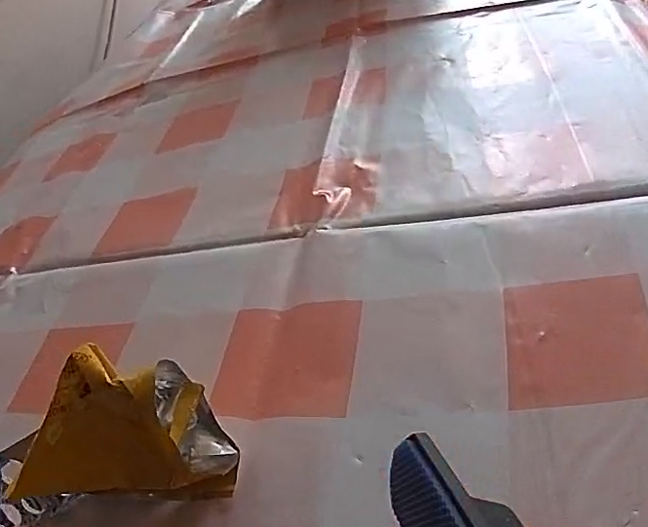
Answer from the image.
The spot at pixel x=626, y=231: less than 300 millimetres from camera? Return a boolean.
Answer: True
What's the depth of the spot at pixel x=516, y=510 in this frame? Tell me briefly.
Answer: Its depth is about 161 millimetres.
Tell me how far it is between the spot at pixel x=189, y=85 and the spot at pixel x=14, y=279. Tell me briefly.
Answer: 233 millimetres or so.
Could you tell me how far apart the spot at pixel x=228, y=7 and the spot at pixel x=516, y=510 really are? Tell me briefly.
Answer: I'd say 624 millimetres.
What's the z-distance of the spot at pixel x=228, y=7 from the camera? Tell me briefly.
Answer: I'd say 641 millimetres.
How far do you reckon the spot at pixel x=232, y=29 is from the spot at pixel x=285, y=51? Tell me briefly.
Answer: roughly 126 millimetres
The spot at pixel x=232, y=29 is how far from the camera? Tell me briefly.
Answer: About 570 millimetres.
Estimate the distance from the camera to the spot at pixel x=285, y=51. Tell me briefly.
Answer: Estimated at 476 millimetres.
